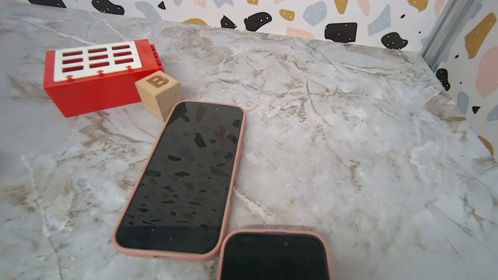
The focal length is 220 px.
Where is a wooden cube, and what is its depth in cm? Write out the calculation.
Pixel: (157, 87)
Endpoints: (144, 107), (171, 77)
Size in pixels = sqrt((171 - 144)^2 + (107 - 77)^2) = 40 px
Real size: about 4.1 cm
Depth = focal length * real size / size in pixels = 220 * 4.1 / 40 = 22.5 cm
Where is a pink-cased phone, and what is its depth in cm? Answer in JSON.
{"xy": [130, 251], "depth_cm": 14.6}
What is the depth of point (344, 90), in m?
0.296
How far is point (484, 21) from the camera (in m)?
0.329
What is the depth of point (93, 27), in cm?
32.9
